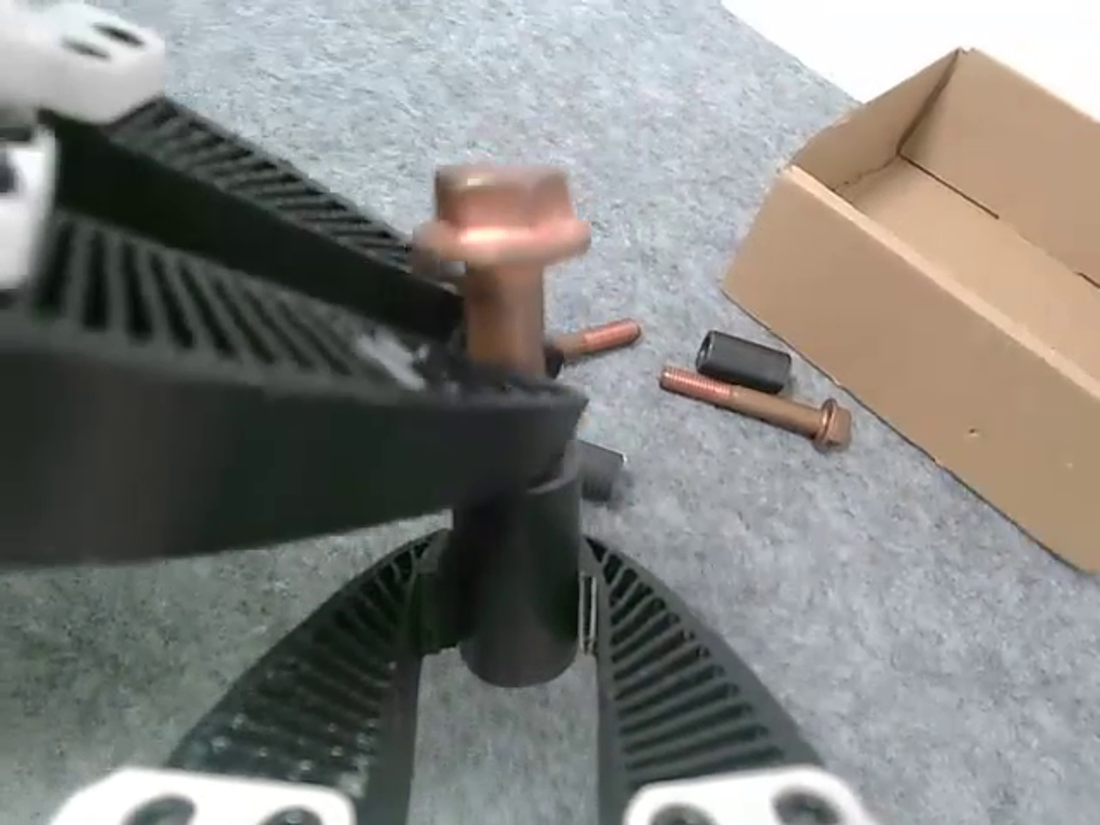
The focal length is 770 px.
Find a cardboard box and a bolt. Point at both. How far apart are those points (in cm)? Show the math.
Cardboard box: pixel (922, 287), depth ≈ 28.0 cm
Bolt: pixel (827, 425), depth ≈ 30.0 cm
Gap in the image plane ≈ 5.7 cm
Depth gap = 30.0 - 28.0 = 2.0 cm
Total distance = sqrt(gap in the image plane^2 + depth gap^2) = sqrt(5.7^2 + 2.0^2) = 6.0 cm
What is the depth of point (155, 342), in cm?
6.2
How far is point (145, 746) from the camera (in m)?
0.203
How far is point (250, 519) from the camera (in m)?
0.065
